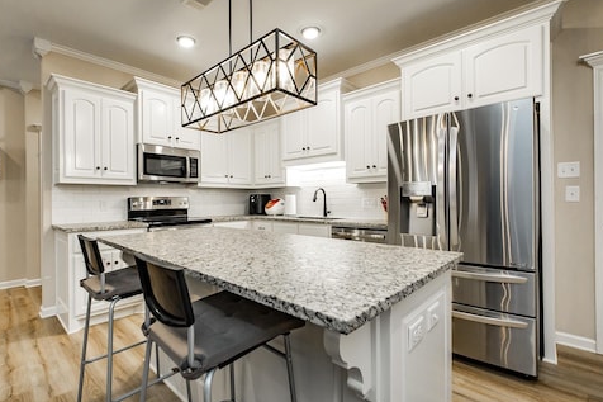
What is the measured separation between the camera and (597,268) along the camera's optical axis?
250 cm

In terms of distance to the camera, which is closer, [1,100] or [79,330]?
[79,330]

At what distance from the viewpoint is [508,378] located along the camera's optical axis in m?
2.15

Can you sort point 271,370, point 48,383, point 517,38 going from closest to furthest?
point 271,370 < point 48,383 < point 517,38

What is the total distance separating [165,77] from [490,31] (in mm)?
3403

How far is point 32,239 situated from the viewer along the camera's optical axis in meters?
4.01

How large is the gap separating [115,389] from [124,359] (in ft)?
1.20

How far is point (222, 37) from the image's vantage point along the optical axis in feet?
9.68

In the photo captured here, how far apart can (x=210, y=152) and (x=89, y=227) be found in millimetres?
1756

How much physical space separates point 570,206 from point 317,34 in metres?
2.54

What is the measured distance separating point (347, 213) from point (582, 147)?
81.0 inches

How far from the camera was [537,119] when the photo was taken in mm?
2265

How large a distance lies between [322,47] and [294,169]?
150 centimetres

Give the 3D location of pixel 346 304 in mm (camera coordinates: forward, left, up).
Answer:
(669, -89, -216)

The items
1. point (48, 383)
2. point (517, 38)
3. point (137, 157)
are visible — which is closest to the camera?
point (48, 383)

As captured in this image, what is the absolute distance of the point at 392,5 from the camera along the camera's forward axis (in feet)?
8.62

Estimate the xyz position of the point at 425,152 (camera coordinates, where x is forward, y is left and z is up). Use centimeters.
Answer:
(245, -91, 36)

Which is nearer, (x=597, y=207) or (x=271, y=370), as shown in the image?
(x=271, y=370)

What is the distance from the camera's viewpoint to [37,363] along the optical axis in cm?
209

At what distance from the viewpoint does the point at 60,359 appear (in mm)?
2157

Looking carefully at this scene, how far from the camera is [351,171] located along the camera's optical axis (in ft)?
11.2

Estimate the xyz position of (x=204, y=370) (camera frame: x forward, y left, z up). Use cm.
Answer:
(82, 26, -45)
